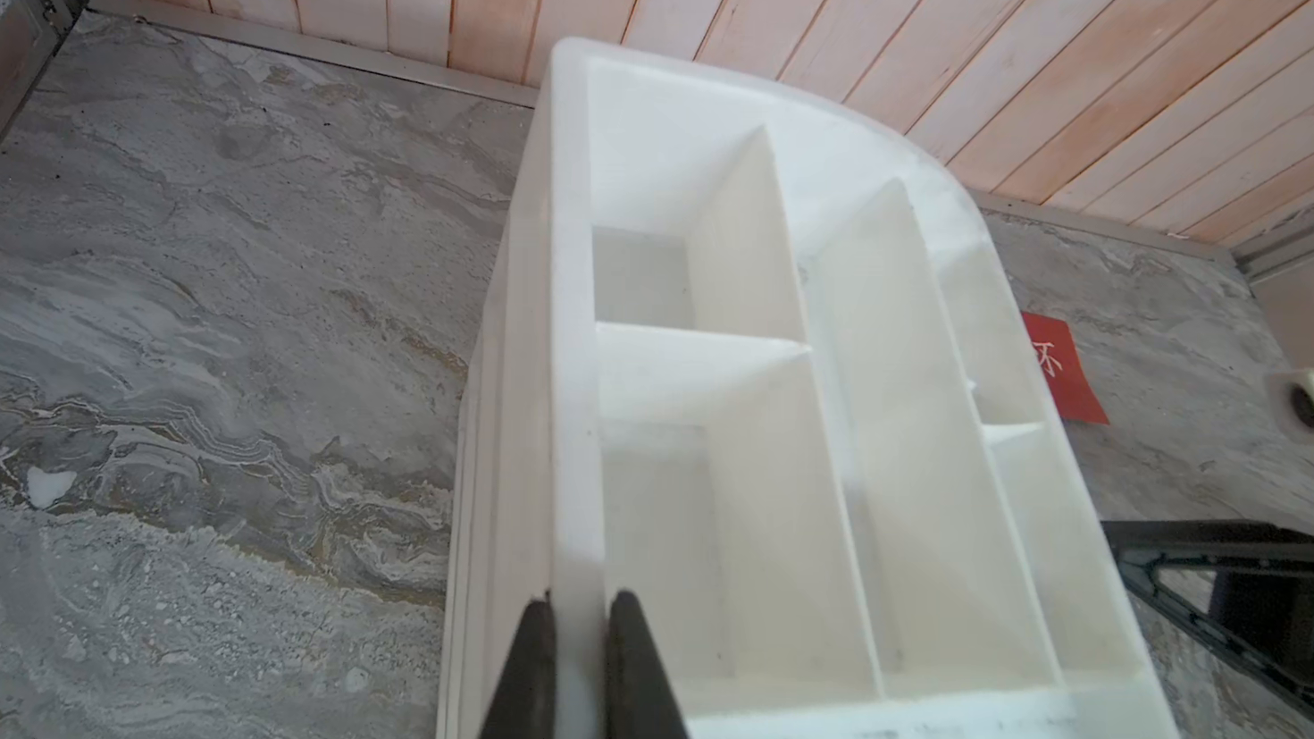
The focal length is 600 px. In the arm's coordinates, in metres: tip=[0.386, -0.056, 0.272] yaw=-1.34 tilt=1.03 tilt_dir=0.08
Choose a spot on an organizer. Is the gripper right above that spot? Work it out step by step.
Organizer: at (571, 289)
Spot straight below the gripper: (582, 621)
Error right in the picture ≈ -0.005 m
Error up in the picture ≈ 0.048 m
Picture right, in the arm's axes = (cos(yaw), sin(yaw)) = (cos(-1.34), sin(-1.34)) = (0.229, -0.973)
Picture up, in the arm's axes = (-sin(yaw), cos(yaw)) = (0.973, 0.229)
Move = error right · picture right + error up · picture up = -0.005 · (0.229, -0.973) + 0.048 · (0.973, 0.229) = (0.046, 0.016) m
Target = tip + move = (0.386, -0.056) + (0.046, 0.016) = (0.432, -0.040) m
Length of the move = √(0.046² + 0.016²) = 0.049 m
Lined up (within 0.02 m)? 0.049 ≥ 0.02, so no
